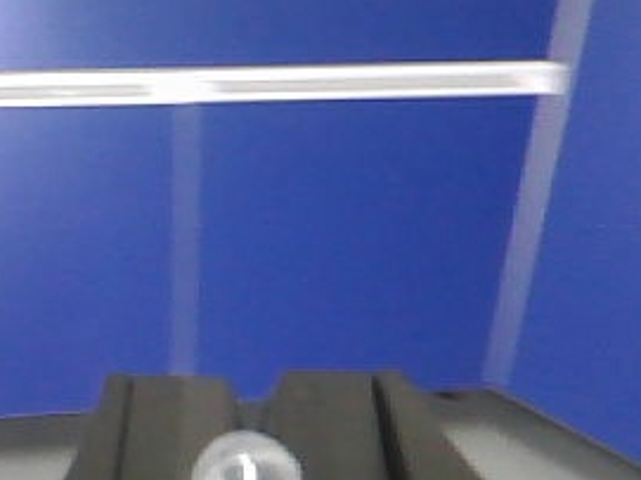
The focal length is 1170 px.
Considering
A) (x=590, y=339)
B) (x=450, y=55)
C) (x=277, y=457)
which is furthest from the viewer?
(x=590, y=339)

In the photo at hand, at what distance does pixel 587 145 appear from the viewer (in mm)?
1225

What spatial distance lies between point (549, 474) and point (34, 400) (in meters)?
0.613

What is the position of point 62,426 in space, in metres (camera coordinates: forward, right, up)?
(1.427, -0.313, -0.227)

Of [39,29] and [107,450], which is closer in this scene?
[107,450]

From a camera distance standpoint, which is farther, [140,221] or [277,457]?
[140,221]

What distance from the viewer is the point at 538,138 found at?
1.250 metres

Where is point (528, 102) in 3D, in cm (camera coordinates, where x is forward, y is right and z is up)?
(122.8, 21.7, 14.4)

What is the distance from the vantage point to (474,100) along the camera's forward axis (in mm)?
1213

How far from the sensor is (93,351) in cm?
132.2

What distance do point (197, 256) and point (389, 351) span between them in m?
0.274

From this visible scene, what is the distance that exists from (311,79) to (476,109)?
0.594 feet

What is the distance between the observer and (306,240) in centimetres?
127.9

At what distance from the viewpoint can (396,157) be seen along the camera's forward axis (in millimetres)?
1236

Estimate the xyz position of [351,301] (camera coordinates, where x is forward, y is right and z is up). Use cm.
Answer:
(134.1, 3.5, -7.0)

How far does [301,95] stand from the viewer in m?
1.173

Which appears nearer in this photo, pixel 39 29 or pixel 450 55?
pixel 39 29

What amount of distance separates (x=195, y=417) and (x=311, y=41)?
1057 millimetres

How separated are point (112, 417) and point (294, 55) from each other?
1.062 meters

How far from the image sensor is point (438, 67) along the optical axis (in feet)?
3.896

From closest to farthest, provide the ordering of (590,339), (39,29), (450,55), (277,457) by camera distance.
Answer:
(277,457) → (39,29) → (450,55) → (590,339)

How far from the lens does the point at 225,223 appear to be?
1.248 m

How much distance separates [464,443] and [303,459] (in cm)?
139.5
